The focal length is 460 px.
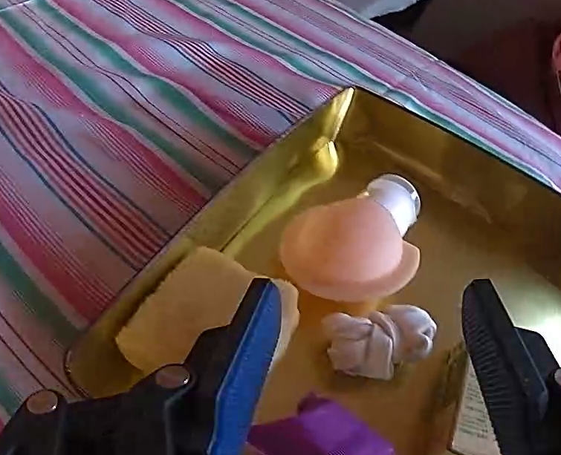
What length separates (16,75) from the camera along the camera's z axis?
30.5 centimetres

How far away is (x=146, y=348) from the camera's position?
17.5cm

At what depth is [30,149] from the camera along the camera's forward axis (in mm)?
266

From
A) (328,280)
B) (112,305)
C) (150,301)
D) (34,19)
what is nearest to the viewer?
(112,305)

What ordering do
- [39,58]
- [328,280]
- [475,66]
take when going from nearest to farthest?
[328,280], [39,58], [475,66]

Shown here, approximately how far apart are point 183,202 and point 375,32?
37.2 centimetres

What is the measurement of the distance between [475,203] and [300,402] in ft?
0.693

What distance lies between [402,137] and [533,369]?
27.5 cm

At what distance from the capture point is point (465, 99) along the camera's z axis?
455 mm

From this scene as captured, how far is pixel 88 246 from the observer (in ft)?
0.779

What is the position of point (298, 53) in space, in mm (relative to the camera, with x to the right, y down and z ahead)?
(14, -171, 430)

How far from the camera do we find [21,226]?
0.755ft

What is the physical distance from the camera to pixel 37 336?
0.645ft

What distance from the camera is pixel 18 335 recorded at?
194mm

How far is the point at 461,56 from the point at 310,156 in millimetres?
651

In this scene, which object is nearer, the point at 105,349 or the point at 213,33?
the point at 105,349

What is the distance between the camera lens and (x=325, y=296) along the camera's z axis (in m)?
0.228

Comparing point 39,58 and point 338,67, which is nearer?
point 39,58

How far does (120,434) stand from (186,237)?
14.1 centimetres

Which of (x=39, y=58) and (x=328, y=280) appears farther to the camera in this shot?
(x=39, y=58)

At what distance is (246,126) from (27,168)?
6.43 inches

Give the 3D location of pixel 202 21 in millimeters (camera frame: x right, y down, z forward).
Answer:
(-86, -204, 428)

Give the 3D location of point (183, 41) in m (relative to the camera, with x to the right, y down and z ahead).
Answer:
(-0.096, -0.167, 0.393)
